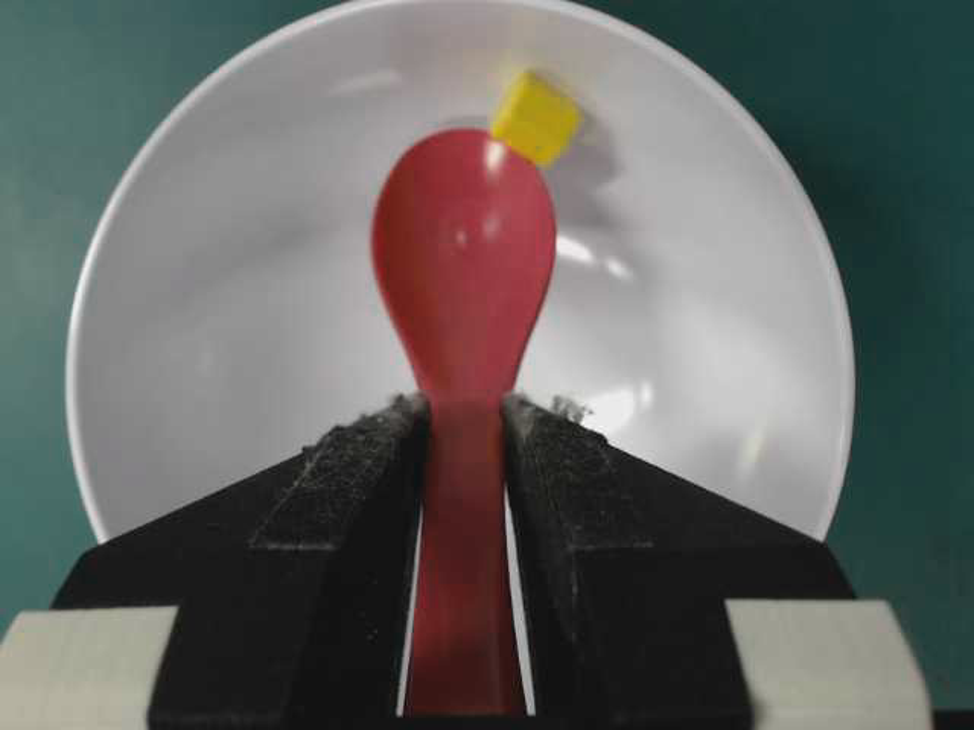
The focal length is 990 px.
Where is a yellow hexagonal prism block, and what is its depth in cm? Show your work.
Position in the image: (537, 117)
Opposite edges: (504, 98), (570, 142)
Apparent span = sqrt((570 - 504)**2 + (142 - 98)**2) = 79 px
Actual span ~ 1.6 cm
Depth = focal length * actual span / apparent span = 990 * 1.6 / 79 = 20.1 cm
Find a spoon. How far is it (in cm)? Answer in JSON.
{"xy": [460, 289], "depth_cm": 16.6}
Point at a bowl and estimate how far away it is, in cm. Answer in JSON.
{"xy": [716, 350], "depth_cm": 21.8}
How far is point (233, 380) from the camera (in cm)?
22.8
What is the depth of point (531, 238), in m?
0.173
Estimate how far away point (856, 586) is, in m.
0.248
